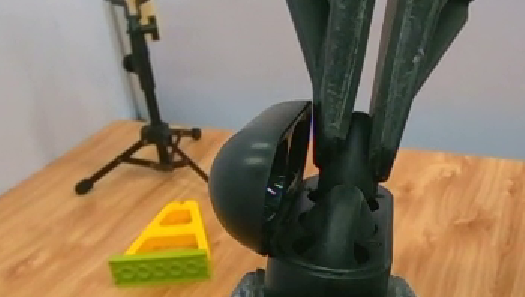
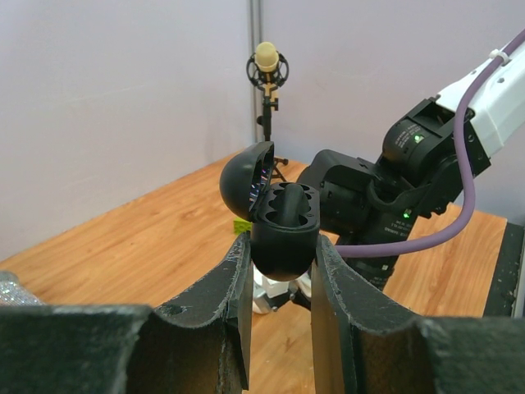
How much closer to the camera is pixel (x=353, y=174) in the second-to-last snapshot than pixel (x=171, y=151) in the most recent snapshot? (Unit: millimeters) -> 729mm
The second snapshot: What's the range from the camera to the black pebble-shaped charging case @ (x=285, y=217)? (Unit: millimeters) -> 119mm
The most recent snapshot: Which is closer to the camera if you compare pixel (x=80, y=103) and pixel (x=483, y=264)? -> pixel (x=483, y=264)
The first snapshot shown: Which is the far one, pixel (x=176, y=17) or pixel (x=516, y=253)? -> pixel (x=176, y=17)
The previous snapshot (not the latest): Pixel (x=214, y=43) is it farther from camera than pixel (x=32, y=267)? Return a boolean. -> true
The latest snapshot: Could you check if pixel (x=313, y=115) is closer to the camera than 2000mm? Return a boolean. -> true
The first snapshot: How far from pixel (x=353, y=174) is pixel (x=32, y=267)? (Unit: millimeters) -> 641mm
